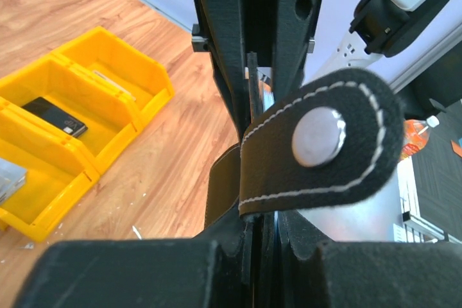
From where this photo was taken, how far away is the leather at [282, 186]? About 59 mm
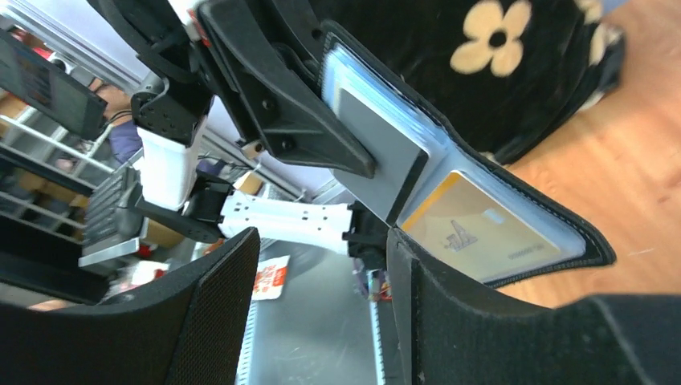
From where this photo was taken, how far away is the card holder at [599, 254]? About 127 mm
